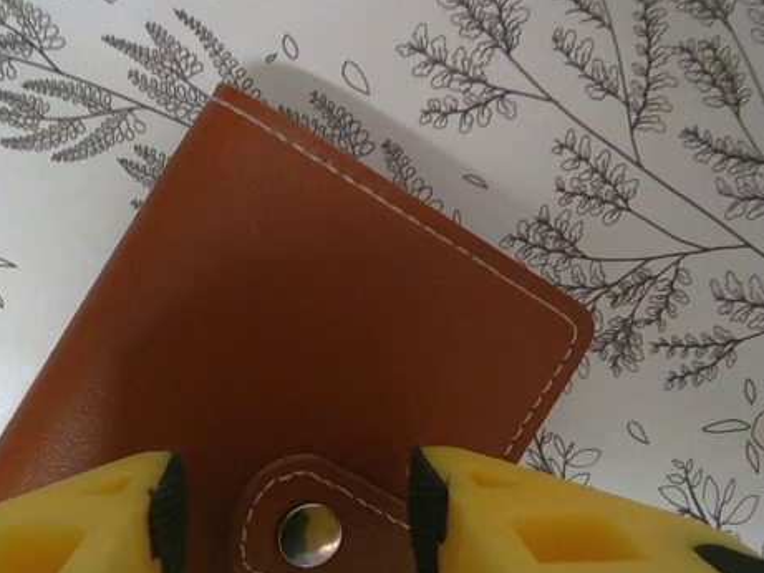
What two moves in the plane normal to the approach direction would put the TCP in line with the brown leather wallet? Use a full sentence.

You point straight at the brown leather wallet after moving 0.1 inches to the left and 0.6 inches up.

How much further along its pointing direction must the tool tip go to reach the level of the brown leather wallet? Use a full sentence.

Along where the gripper points, the separation between its tips and the brown leather wallet is 0.6 inches.

